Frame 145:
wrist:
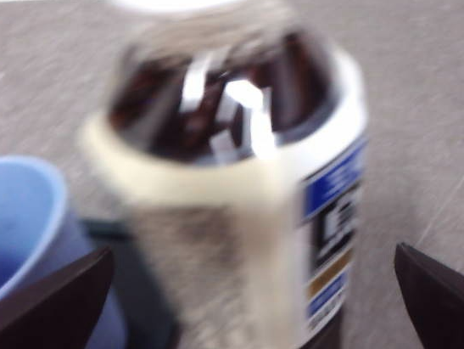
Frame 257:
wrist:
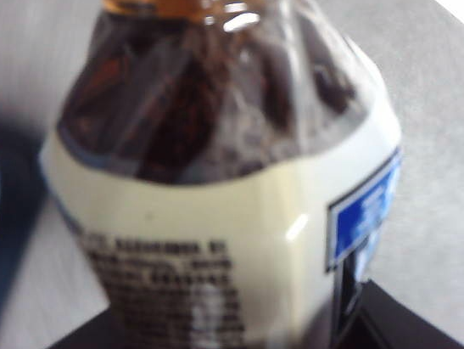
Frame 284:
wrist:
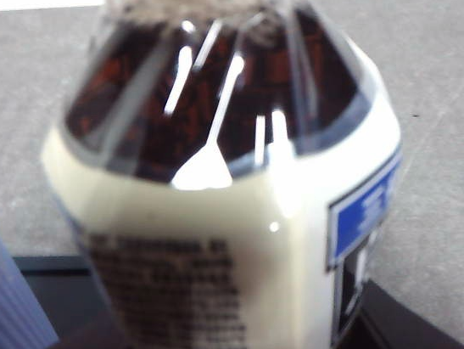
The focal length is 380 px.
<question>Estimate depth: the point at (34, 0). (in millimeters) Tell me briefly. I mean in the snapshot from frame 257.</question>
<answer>About 281 millimeters from the camera.</answer>
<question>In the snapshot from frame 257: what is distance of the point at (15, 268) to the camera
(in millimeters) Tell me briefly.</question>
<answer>236 millimeters from the camera.</answer>
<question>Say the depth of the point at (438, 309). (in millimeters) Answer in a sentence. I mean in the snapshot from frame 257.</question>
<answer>The depth is 412 millimeters.</answer>
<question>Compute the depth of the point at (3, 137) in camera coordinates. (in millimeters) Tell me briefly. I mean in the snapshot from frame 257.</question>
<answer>250 millimeters.</answer>
